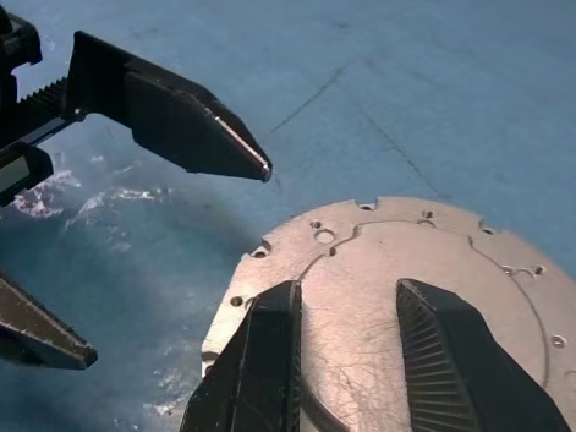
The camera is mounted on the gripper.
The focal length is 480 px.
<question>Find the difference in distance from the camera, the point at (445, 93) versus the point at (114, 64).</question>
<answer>By about 12.6 centimeters.</answer>
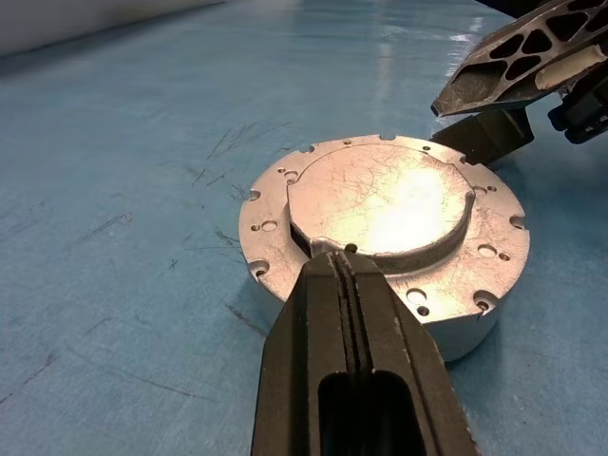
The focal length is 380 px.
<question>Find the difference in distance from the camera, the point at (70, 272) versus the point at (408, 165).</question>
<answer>By about 2.3 centimeters.</answer>
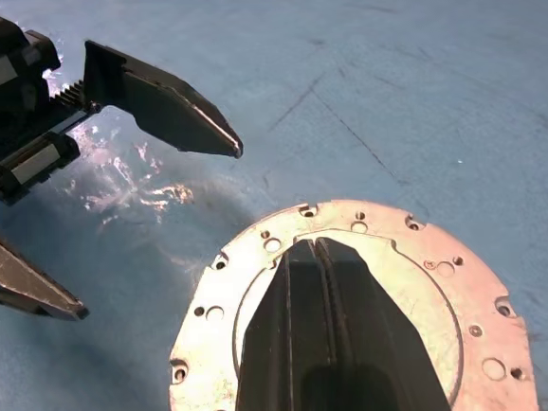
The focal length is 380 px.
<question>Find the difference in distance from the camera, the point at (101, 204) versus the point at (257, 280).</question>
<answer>By about 8.7 centimeters.</answer>
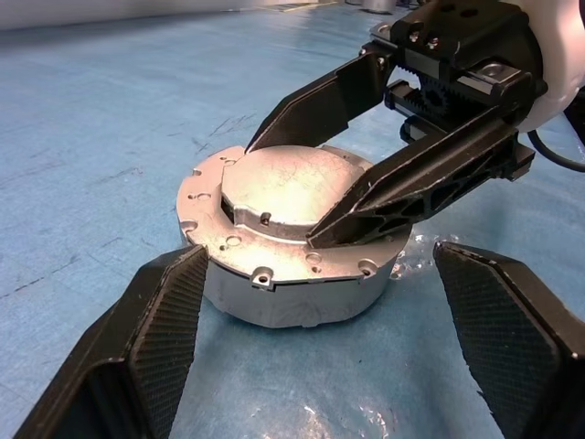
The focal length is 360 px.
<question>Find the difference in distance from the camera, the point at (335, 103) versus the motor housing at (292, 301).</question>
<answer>By about 4.2 centimeters.</answer>
